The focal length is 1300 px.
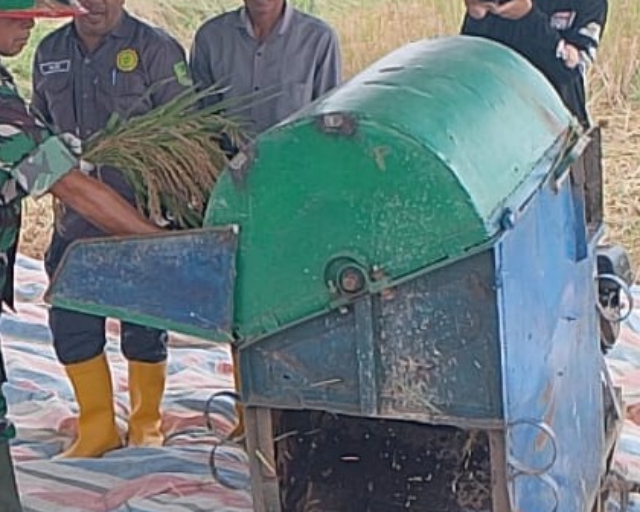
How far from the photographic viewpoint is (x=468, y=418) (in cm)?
250

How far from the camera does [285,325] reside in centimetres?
254

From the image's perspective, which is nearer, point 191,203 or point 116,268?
point 116,268

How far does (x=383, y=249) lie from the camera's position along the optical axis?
2440 mm

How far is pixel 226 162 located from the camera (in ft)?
10.7

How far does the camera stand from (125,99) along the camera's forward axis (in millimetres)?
3838

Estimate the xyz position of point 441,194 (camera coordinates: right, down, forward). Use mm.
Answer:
(222, -114, 2403)

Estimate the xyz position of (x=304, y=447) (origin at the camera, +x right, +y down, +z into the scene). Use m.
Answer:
(-0.04, 0.47, 3.23)

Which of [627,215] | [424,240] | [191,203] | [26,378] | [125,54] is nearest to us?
[424,240]

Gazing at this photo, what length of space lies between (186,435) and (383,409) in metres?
1.79

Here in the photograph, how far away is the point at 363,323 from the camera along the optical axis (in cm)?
250

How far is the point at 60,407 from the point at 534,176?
2.30 metres

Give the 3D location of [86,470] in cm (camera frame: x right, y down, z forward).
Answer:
(-70, 64, 388)

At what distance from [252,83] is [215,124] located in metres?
0.70

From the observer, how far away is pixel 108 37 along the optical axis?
3.85m

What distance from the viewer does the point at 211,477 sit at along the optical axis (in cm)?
371

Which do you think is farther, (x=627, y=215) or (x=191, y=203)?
(x=627, y=215)

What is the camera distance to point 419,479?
3.32m

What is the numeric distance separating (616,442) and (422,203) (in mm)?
1440

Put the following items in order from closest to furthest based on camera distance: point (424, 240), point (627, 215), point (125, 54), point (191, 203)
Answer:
1. point (424, 240)
2. point (191, 203)
3. point (125, 54)
4. point (627, 215)

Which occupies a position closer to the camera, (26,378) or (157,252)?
(157,252)

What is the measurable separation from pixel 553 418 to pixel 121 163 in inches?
45.5

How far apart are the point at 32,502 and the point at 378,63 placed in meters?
1.62
